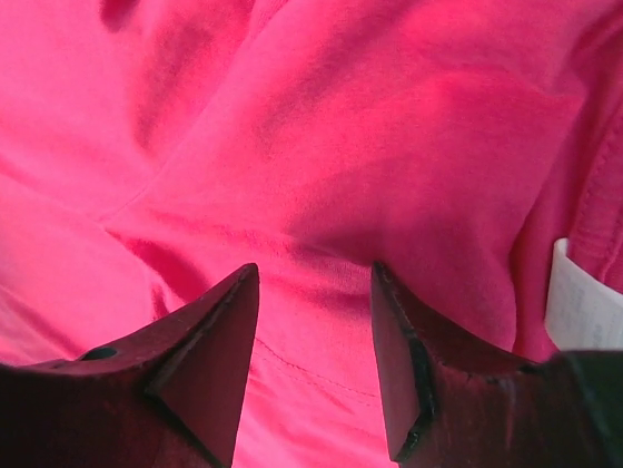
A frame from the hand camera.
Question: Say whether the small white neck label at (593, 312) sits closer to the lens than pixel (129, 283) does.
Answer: yes

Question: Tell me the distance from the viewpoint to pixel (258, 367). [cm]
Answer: about 19.8 centimetres

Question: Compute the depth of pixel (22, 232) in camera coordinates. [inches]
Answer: about 10.5 inches

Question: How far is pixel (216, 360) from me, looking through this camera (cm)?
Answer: about 9.8 centimetres

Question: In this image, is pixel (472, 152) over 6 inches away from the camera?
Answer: no

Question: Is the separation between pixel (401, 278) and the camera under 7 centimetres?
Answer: no

